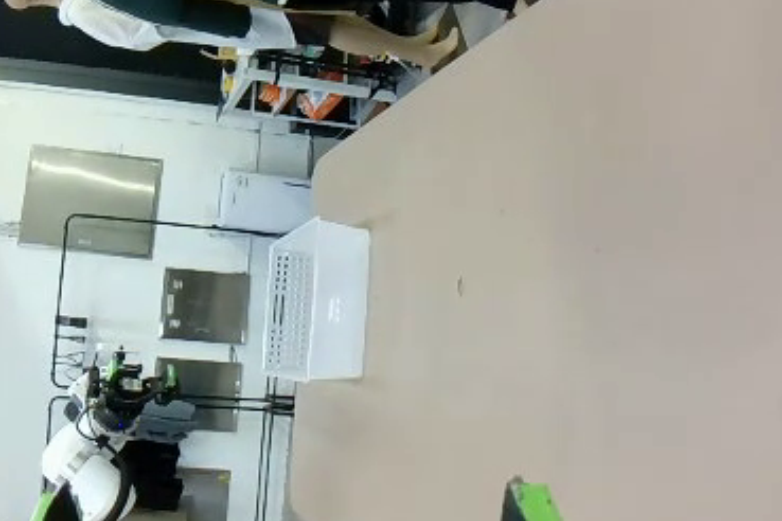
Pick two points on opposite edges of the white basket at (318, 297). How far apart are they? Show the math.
Actual span: about 20.6 cm
Opposite edges: (313, 381), (321, 220)
Apparent span = sqrt((321 - 313)^2 + (381 - 220)^2) = 161 px
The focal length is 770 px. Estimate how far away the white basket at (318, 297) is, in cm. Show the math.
Depth = focal length * actual span / apparent span = 770 * 20.6 / 161 = 98.5 cm
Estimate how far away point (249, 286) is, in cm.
434.8
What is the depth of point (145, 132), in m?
4.29
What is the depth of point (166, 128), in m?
4.32
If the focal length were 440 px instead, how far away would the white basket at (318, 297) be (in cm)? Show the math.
Depth = focal length * actual span / apparent span = 440 * 20.6 / 161 = 56.3 cm
